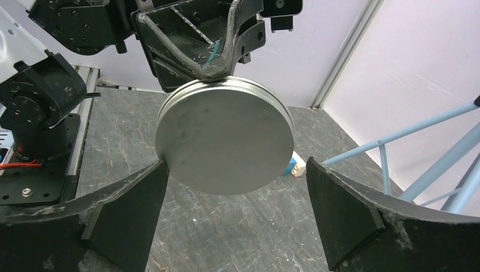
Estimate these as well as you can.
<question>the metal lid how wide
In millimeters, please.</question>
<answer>73 mm.</answer>
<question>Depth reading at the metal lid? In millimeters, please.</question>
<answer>130 mm.</answer>
